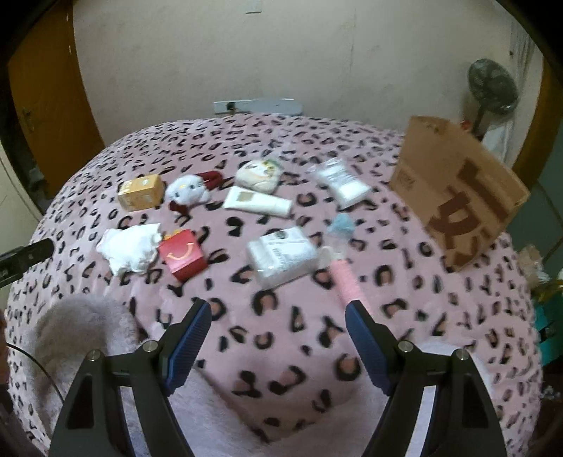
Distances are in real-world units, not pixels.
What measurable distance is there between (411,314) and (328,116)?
128.2cm

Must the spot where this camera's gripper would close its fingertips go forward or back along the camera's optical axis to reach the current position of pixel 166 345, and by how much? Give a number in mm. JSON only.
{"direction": "back", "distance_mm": 56}

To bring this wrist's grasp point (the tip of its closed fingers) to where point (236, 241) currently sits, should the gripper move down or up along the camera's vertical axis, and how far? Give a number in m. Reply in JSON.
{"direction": "up", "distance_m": 0.040}

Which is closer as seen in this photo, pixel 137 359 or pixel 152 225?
pixel 137 359

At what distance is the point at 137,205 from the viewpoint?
1.130ft

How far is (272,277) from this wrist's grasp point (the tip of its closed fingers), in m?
0.118

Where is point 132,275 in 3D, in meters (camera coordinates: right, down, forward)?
(-0.222, 0.048, 0.278)

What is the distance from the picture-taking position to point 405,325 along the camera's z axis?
0.777ft

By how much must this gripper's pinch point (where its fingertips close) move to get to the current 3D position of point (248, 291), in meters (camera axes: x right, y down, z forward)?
(-0.035, 0.023, 0.133)

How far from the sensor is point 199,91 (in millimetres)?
1063

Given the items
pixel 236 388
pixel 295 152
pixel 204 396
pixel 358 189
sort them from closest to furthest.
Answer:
pixel 204 396, pixel 236 388, pixel 358 189, pixel 295 152

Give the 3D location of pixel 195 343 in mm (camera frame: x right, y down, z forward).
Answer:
(-38, 47, 90)

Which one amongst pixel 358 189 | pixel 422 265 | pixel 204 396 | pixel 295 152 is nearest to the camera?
pixel 204 396

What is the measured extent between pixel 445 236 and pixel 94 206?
2.335 feet

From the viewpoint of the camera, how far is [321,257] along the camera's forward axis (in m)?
0.290

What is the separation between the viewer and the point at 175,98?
1.090m

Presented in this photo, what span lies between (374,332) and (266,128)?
2.015 ft

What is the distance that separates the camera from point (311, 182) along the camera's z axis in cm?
39.0

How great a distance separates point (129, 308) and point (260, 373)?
20.5 centimetres

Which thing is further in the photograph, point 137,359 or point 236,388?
point 236,388

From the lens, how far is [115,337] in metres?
0.184

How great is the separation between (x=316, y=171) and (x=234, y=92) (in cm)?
108.1

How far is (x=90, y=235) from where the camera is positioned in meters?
0.320

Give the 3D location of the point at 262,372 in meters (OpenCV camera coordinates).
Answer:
(-0.016, 0.143, 0.209)

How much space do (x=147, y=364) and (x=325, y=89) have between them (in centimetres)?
138.6

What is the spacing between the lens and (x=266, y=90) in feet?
3.469

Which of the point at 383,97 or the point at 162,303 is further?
the point at 383,97
